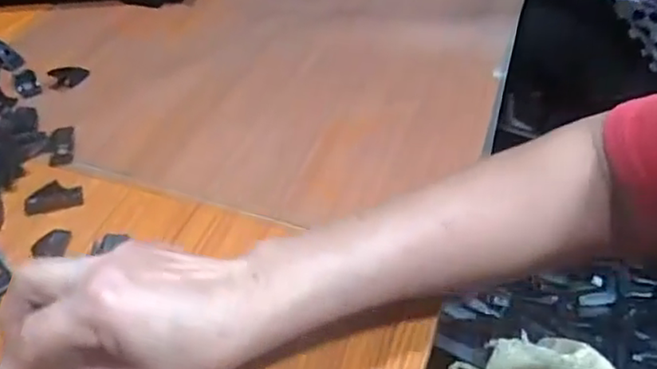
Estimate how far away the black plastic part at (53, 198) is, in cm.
46.9
